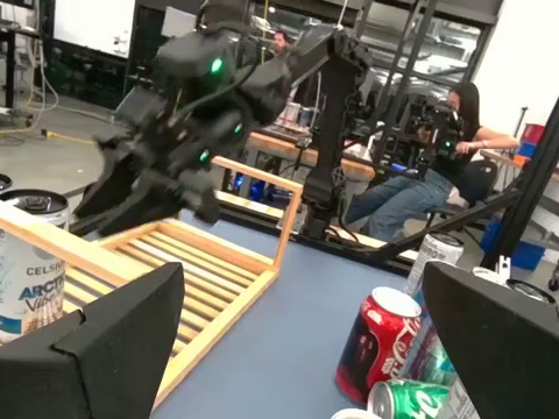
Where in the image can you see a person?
(469, 114)

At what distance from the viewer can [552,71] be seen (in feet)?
10.704

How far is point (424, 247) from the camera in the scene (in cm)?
54.3

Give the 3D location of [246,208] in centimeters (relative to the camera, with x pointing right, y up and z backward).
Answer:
(-7.5, 0.1, -84.9)

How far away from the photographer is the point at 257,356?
45.9cm

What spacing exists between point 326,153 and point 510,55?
135.91 inches

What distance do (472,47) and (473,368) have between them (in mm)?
3890

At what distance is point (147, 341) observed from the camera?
8.1 cm

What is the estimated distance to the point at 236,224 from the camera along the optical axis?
0.807 m

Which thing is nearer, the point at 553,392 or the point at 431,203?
the point at 553,392

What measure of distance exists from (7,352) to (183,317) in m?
0.449

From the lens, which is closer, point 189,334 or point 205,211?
point 205,211

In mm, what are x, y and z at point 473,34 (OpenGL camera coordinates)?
(1667, 1509, -3277)

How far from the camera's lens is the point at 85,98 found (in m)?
3.786

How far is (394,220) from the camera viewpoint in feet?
7.042

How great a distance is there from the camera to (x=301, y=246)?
80.2cm

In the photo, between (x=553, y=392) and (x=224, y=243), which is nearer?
(x=553, y=392)

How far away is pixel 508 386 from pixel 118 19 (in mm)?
3634
